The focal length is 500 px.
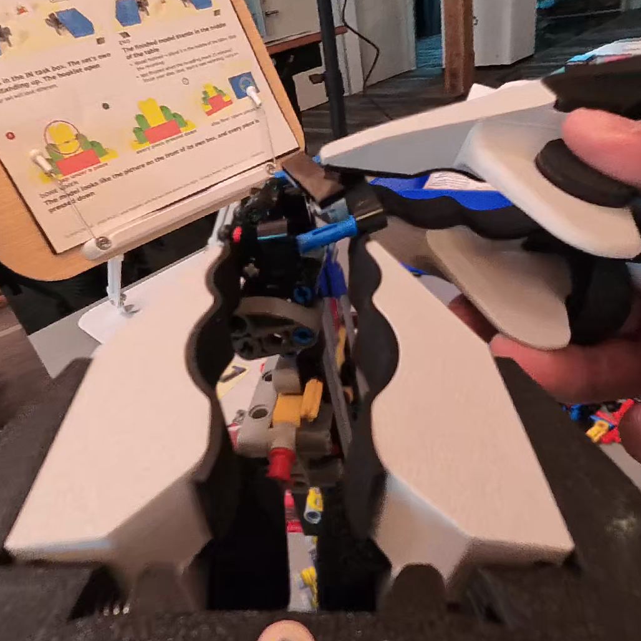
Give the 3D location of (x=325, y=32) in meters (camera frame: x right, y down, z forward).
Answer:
(0.006, -0.450, 0.767)

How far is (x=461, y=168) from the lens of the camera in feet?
0.466

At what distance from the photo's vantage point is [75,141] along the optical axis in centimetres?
42.5

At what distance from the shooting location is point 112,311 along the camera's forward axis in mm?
598

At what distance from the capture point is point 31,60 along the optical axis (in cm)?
40.7

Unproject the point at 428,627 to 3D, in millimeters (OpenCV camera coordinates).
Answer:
(11, 31, 54)

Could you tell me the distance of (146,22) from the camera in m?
0.466

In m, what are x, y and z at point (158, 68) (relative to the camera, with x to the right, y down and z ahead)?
(-0.159, -0.246, 0.470)

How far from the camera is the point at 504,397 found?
0.288 feet

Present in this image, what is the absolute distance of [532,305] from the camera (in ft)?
0.482

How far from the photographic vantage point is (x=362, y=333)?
0.366 ft

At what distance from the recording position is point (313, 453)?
137 millimetres
